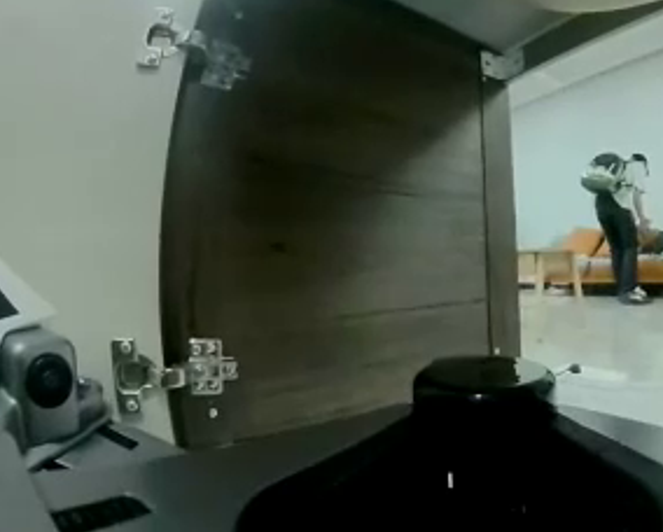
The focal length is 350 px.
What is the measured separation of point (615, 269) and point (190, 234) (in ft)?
10.121

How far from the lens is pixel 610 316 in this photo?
1.718m

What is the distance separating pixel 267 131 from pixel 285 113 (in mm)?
29

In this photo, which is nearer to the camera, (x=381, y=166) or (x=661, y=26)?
(x=381, y=166)

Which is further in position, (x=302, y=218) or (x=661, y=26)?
(x=661, y=26)

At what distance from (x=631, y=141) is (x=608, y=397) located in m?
3.547

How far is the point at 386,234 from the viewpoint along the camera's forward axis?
0.405 metres

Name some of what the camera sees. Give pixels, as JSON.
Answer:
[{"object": "black round-capped bottle", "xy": [486, 390]}]

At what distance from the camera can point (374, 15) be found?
0.398 meters

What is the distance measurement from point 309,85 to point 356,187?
0.124 meters

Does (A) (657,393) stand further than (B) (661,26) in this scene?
No

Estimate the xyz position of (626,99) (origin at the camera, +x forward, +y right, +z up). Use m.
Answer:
(2.627, 3.065, 1.876)

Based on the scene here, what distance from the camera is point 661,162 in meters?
2.336

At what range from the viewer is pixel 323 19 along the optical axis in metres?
0.376

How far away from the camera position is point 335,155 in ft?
1.262

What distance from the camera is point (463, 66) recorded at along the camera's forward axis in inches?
17.60

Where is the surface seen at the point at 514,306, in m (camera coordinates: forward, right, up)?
(0.464, 0.259, -0.065)

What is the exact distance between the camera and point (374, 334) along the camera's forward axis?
0.398 meters
